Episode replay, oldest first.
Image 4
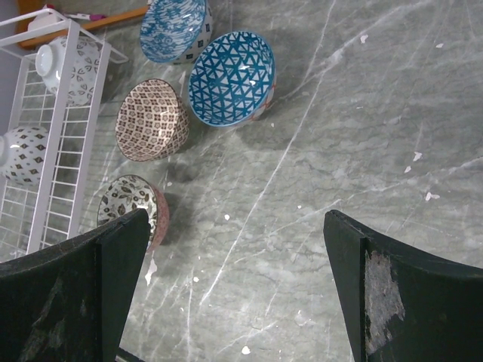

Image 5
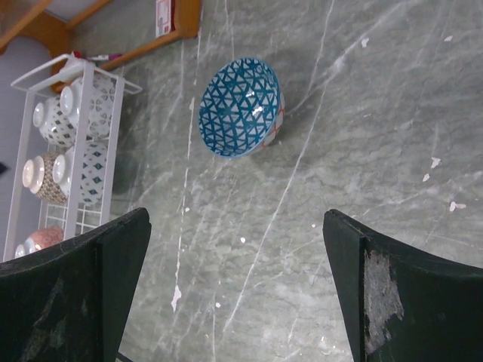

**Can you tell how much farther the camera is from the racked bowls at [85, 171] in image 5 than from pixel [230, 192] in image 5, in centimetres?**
8.0

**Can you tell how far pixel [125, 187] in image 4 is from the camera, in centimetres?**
42.1

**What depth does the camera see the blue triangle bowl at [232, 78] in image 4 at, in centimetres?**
39.1

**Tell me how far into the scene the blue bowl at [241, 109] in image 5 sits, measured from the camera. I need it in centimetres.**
38.7

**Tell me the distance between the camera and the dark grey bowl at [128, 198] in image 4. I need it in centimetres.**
43.4

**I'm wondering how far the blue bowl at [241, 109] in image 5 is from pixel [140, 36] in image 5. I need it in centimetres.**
33.6

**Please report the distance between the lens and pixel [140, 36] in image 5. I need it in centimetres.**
57.8

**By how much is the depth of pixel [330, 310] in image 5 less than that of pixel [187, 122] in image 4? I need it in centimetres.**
8.8

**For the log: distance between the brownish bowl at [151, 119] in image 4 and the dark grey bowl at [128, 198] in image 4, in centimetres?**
12.2

